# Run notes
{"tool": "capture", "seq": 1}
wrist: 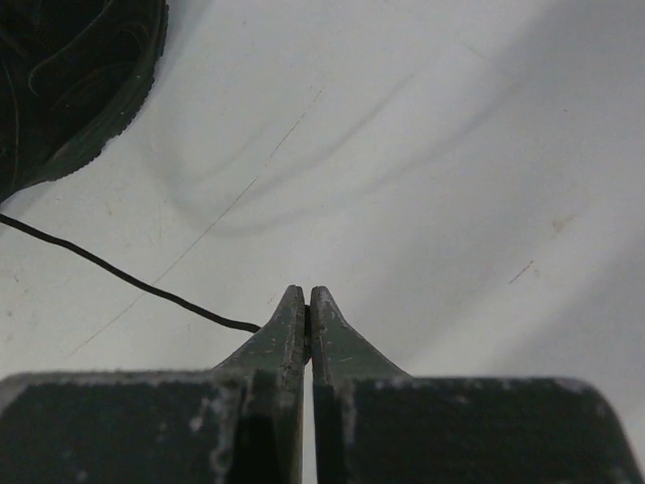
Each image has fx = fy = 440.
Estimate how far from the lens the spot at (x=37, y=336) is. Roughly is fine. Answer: 297 millimeters or so.
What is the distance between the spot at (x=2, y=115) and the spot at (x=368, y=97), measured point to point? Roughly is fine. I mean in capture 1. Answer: Around 213 millimeters.
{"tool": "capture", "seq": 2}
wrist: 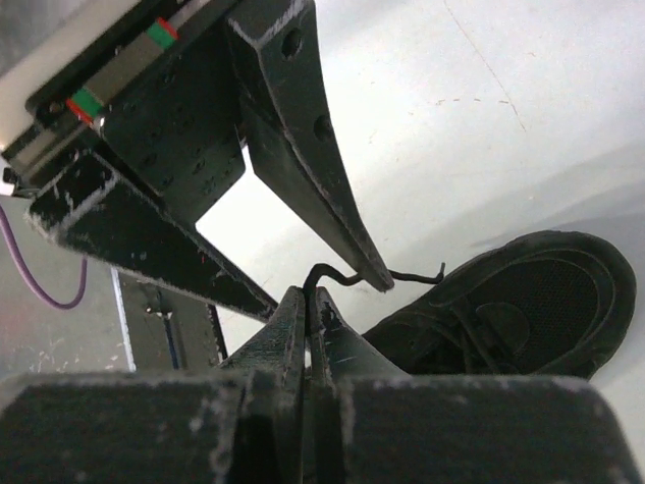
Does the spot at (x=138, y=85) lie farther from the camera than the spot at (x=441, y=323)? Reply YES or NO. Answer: NO.
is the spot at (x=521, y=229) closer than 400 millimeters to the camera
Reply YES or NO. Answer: YES.
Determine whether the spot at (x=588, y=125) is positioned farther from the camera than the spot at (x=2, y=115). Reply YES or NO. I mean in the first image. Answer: YES.
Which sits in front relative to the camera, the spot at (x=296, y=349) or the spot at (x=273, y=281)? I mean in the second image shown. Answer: The spot at (x=296, y=349) is nearer.
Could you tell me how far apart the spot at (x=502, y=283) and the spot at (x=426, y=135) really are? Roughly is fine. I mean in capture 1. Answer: I'd say 130 millimeters.
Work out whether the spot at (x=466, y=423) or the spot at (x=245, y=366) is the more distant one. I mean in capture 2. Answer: The farther one is the spot at (x=245, y=366).
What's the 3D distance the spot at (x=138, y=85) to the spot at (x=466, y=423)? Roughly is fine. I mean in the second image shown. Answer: approx 99 millimeters
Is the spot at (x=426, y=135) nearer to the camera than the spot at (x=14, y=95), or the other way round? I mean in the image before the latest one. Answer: The spot at (x=14, y=95) is nearer.
